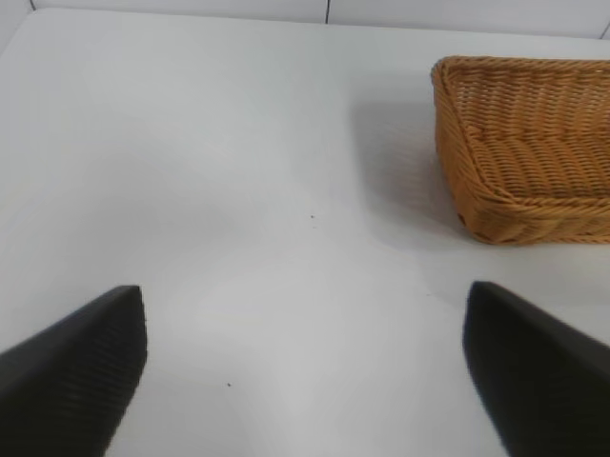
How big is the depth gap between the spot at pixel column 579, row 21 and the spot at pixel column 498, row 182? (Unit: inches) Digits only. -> 8.1
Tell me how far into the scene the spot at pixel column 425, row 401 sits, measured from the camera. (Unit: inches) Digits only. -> 13.7
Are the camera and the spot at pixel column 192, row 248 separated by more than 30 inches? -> no
